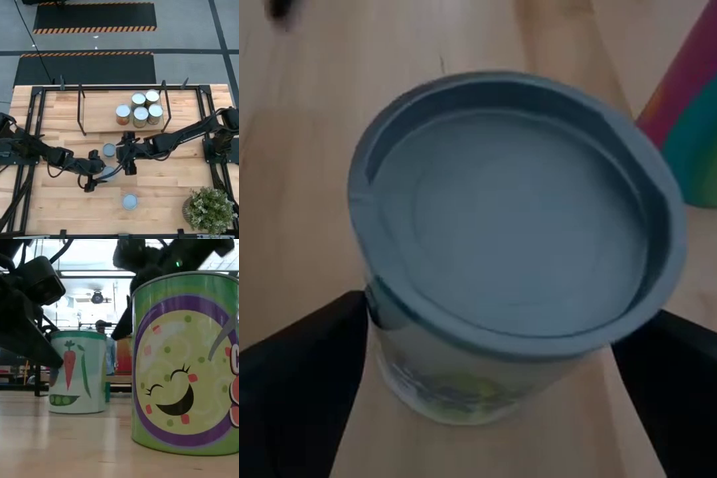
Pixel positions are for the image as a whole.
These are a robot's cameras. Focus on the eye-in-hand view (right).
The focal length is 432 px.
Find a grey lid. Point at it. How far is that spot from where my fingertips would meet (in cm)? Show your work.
Where the fingertips would meet: at (498, 318), depth ≈ 11.0 cm
Grey lid: at (517, 226), depth ≈ 8.4 cm
Ahead = object depth − fingertip depth = 8.4 − 11.0 = -2.6 cm
Right of the fingertips ≈ 0.1 cm
Down from the fingertips ≈ -2.2 cm
Distance = √(ahead² + right² + down²) = √((-2.6)² + 0.1² + (-2.2)²) = 3.4 cm
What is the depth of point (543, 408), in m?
0.141
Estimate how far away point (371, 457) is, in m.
0.127
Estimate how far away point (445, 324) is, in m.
0.070
